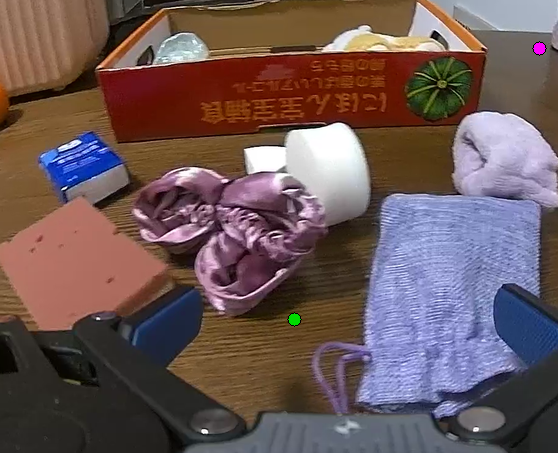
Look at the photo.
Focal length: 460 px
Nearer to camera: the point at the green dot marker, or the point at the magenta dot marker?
The point at the green dot marker is nearer.
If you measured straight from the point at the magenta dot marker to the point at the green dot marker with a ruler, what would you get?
About 56.7 centimeters apart.
